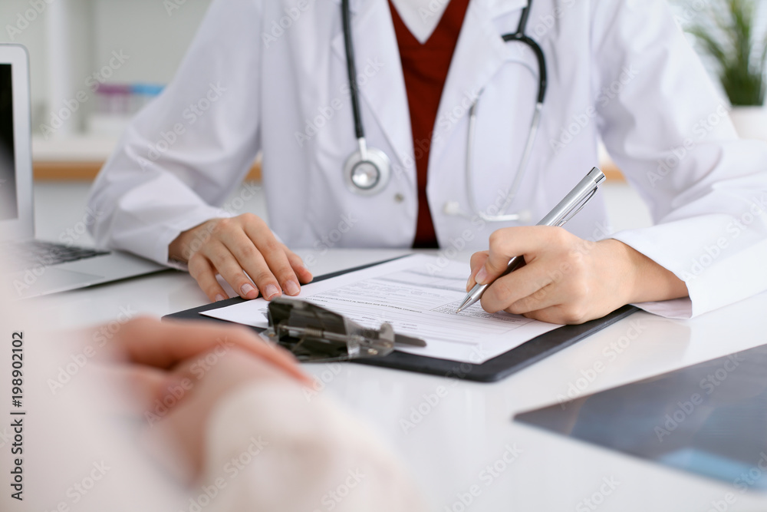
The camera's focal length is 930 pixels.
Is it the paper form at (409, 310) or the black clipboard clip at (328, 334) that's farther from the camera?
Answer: The paper form is deeper.
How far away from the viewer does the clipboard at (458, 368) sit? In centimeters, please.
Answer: Depth: 52.7 cm.
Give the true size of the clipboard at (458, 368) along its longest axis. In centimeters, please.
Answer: I'd put the clipboard at (458, 368) at 27.6 cm.
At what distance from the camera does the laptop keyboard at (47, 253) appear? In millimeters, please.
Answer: The depth is 826 mm.
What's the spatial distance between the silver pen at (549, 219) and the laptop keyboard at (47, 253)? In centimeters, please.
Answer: Best guess: 45.5 cm.
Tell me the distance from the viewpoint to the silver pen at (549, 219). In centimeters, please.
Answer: 63.8 cm, roughly.
